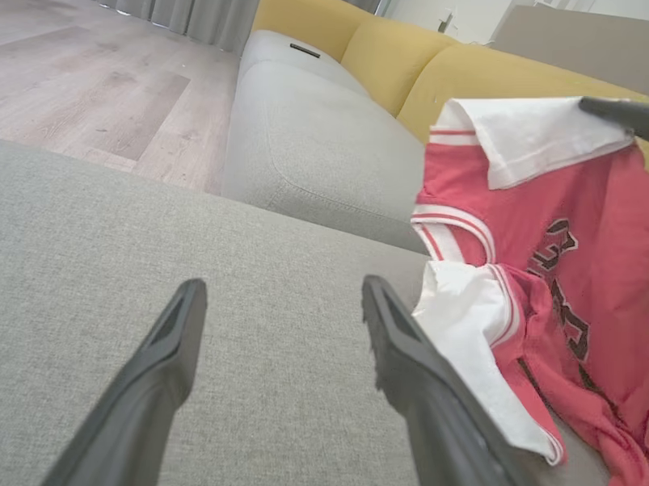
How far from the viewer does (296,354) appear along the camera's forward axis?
24.5cm

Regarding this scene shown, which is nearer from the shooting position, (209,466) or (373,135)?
(209,466)

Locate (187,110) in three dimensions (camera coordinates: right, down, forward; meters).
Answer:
(-0.606, -0.589, 1.706)

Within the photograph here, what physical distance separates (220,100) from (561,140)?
1.97 m

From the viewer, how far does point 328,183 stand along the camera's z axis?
25.42 inches

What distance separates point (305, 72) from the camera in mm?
1413

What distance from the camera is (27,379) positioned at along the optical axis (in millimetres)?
164

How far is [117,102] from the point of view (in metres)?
1.46

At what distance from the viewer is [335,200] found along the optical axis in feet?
2.08

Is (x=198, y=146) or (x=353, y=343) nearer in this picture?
(x=353, y=343)

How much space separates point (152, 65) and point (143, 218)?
216.4cm

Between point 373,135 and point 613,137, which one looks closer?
point 613,137

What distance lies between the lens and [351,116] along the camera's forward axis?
104.0 cm

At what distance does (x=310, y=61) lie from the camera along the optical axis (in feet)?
5.71

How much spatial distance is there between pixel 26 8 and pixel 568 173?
2.86 metres

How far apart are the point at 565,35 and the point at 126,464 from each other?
1745 millimetres

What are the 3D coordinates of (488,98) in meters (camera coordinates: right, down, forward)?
(0.460, -0.411, 1.178)

